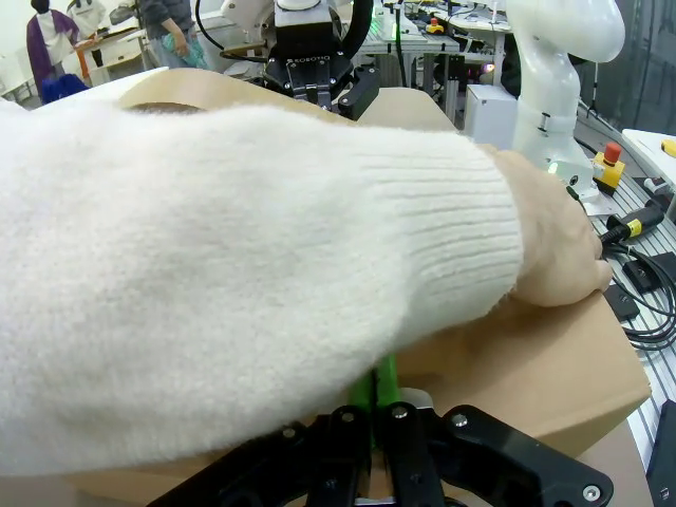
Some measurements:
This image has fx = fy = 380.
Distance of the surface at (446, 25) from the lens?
~1.90 metres
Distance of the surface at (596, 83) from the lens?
~2.62 metres
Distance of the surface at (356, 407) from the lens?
~0.11 metres
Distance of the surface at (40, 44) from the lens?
~2.60 metres
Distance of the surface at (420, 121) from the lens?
~0.59 metres
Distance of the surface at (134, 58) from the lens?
~2.95 metres
